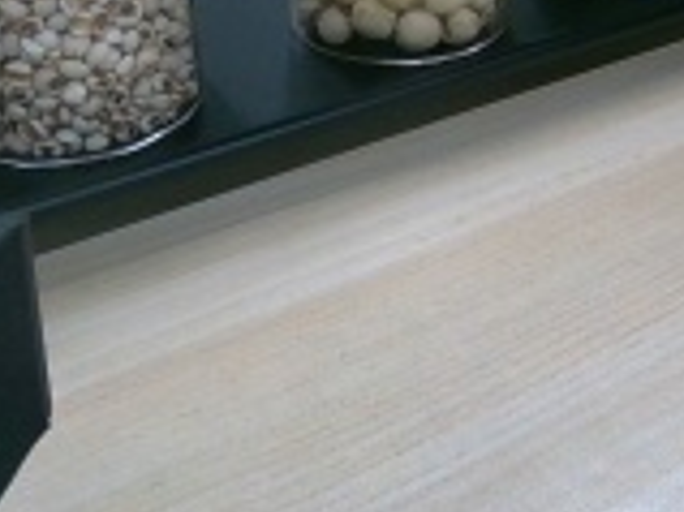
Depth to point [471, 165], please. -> ~26 cm
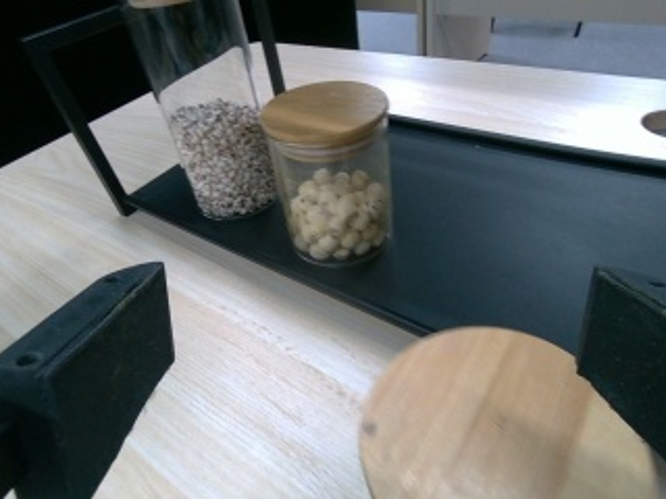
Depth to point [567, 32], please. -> ~226 cm
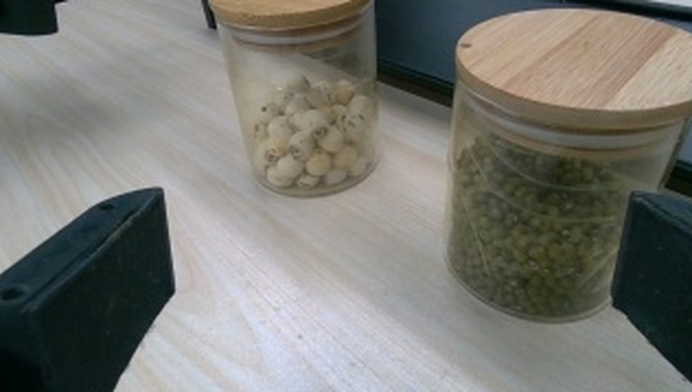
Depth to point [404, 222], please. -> ~20 cm
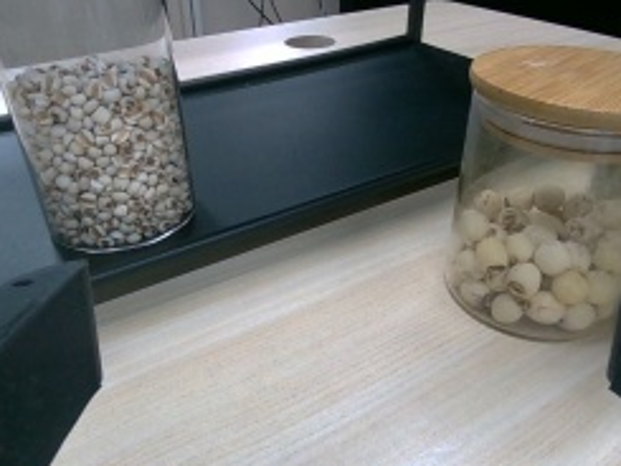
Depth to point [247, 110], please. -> ~39 cm
